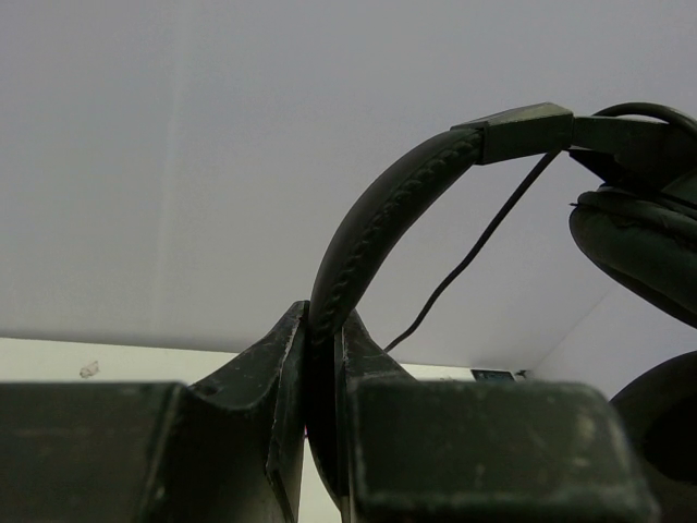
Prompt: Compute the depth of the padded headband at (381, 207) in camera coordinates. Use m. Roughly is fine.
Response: The padded headband at (381, 207) has a depth from the camera of 0.11m.

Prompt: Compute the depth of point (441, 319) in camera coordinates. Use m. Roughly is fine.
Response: Point (441, 319) has a depth from the camera of 0.81m.

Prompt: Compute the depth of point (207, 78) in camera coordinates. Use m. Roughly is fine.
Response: Point (207, 78) has a depth from the camera of 0.47m.

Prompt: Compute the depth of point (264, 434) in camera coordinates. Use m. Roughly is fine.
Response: Point (264, 434) has a depth from the camera of 0.06m.

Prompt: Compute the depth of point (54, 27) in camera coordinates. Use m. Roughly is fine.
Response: Point (54, 27) has a depth from the camera of 0.41m.

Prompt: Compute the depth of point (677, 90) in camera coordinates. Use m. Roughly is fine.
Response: Point (677, 90) has a depth from the camera of 0.57m.

